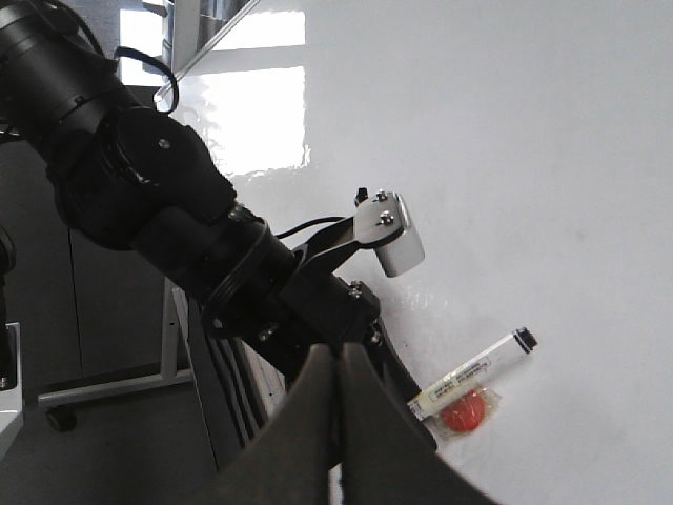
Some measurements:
Prompt: What's the depth to the surface at (x=43, y=451)?
a. 0.481m b. 0.757m c. 1.191m
Response: c. 1.191m

Prompt: Which is at a greater distance from the camera, the surface at (x=646, y=470) or the surface at (x=471, y=470)?
a. the surface at (x=646, y=470) b. the surface at (x=471, y=470)
Response: b. the surface at (x=471, y=470)

Prompt: Quick one: depth of the surface at (x=104, y=88)?
a. 0.075m b. 0.135m c. 0.438m d. 0.243m
Response: d. 0.243m

Prompt: Work out how far the surface at (x=183, y=33) is from the camera's viewpoint.
a. 0.773m b. 1.690m c. 3.693m
Response: a. 0.773m

Prompt: farther from camera: the surface at (x=191, y=256) than the surface at (x=449, y=259)?
a. Yes b. No
Response: b. No

